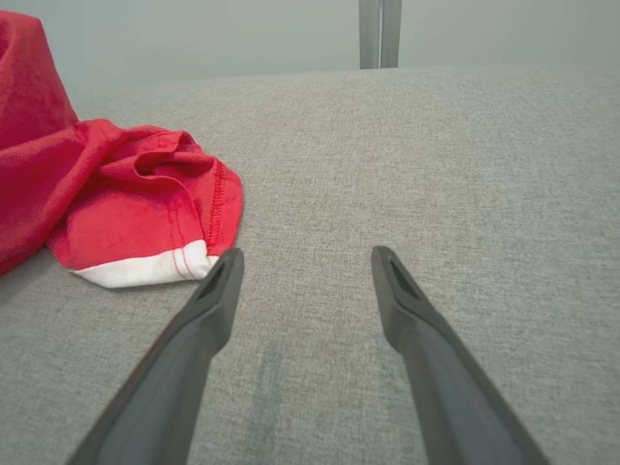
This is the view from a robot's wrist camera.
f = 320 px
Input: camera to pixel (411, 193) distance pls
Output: 0.19 meters
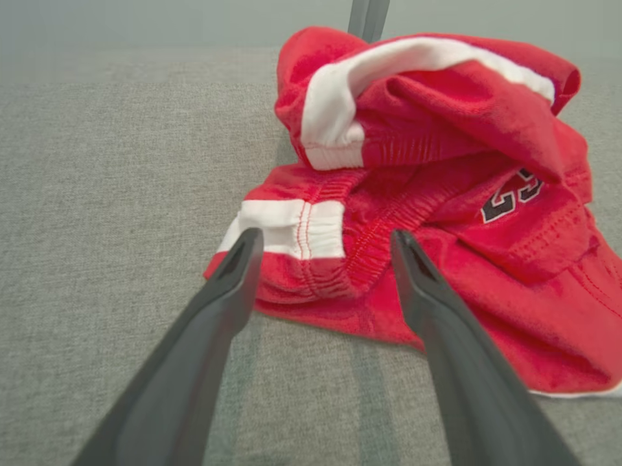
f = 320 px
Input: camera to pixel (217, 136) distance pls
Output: 0.20 meters
